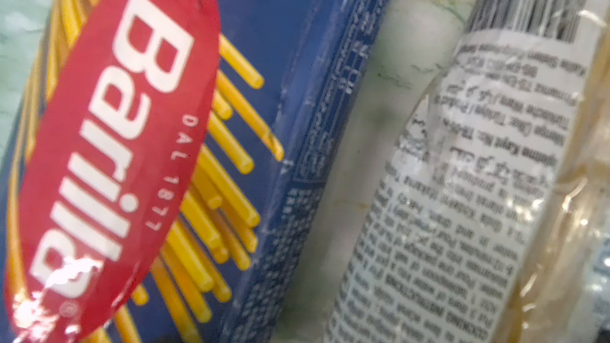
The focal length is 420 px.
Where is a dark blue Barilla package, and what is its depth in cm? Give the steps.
Location: (165, 110)
Edges: (31, 76), (327, 172)
Apparent size = √((327 - 31)² + (172 - 76)²) = 311 px
Actual size ≈ 6.9 cm
Depth = focal length · actual size / apparent size = 420 · 6.9 / 311 = 9.3 cm
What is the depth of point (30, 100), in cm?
9.4
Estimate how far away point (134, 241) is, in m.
0.089
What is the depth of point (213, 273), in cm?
9.3
